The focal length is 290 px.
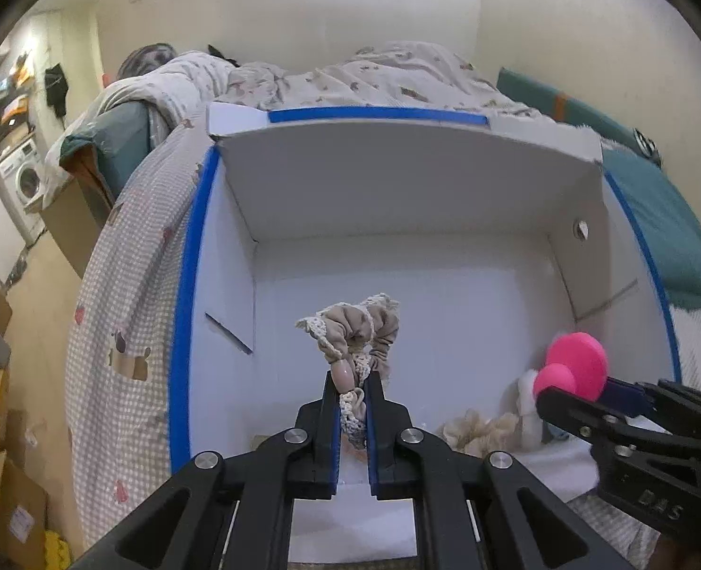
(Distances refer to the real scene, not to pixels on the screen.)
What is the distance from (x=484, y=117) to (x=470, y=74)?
920mm

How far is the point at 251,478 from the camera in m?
0.06

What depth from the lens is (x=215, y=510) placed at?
5.0cm

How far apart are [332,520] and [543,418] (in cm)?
15.2

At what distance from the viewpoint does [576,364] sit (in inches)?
4.75

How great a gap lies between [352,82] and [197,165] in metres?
0.75

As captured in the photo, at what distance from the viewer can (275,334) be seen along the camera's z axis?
0.768 ft

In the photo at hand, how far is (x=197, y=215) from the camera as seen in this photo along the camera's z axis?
14.0cm

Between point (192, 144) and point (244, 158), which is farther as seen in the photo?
point (192, 144)

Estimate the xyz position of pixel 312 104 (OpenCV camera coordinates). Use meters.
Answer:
(-0.113, -0.545, 0.752)

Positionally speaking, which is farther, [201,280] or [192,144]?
[192,144]

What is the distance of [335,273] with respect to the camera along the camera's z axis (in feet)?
0.85

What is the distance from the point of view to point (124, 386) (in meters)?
0.21

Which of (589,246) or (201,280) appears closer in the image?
(201,280)

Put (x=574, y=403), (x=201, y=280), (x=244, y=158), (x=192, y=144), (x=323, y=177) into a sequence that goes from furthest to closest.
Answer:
(x=192, y=144) → (x=323, y=177) → (x=244, y=158) → (x=201, y=280) → (x=574, y=403)

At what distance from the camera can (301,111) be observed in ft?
1.19

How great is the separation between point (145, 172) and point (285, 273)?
315 mm

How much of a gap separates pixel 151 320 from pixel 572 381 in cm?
35.9

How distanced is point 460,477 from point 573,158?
267mm

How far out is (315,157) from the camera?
7.43 inches

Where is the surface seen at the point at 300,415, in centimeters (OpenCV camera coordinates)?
(-1.7, 4.4, 9.1)

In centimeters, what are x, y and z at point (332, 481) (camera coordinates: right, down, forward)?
(-0.5, 5.2, 6.4)

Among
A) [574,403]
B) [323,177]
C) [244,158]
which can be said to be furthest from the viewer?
[323,177]
